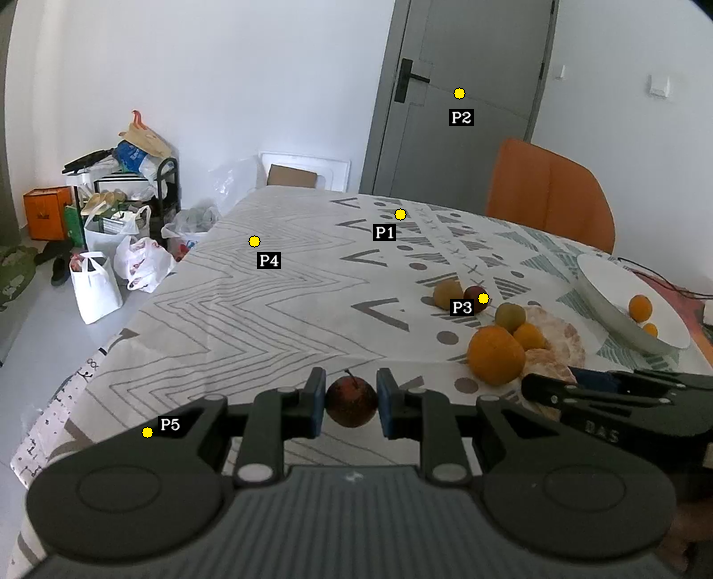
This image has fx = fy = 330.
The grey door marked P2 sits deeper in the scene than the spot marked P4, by 109.0 cm.
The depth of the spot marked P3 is 28.4 cm.
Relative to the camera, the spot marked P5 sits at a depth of 6.8 cm.
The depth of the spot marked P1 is 46.7 cm.
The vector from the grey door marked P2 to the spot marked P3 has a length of 161.2 cm.
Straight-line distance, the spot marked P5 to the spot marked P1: 44.4 cm.
